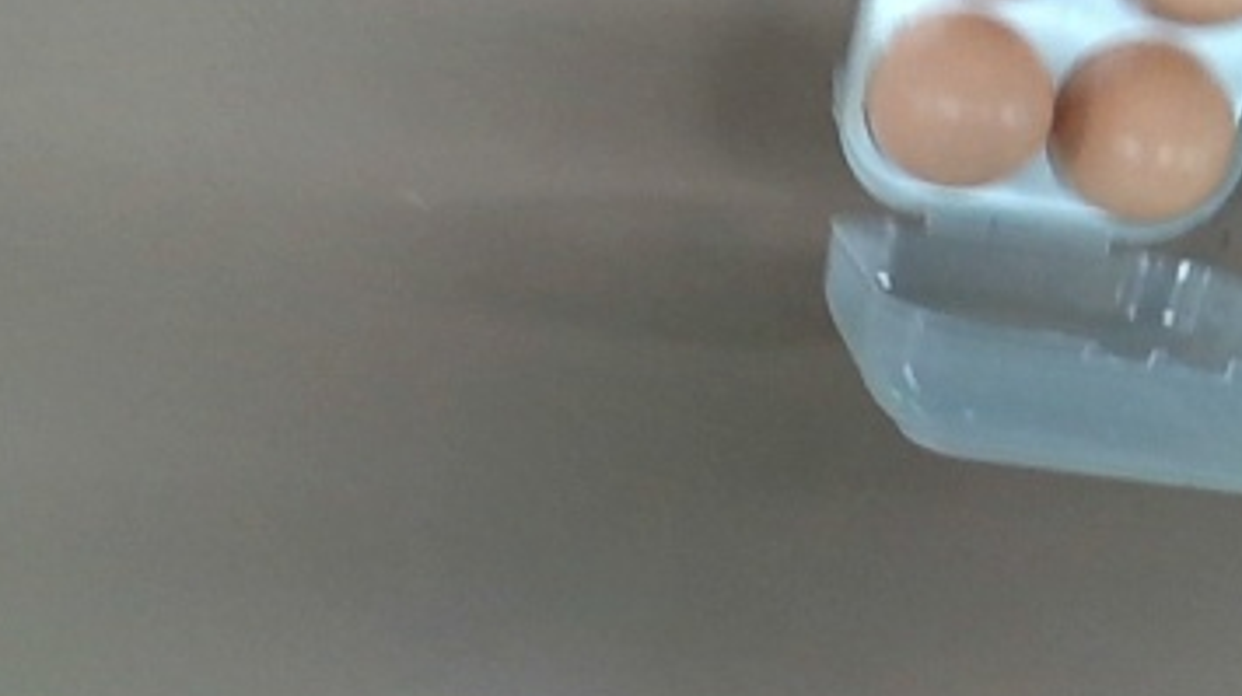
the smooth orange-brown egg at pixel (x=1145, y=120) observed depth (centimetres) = 32.6
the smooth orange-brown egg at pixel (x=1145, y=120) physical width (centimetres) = 4.2
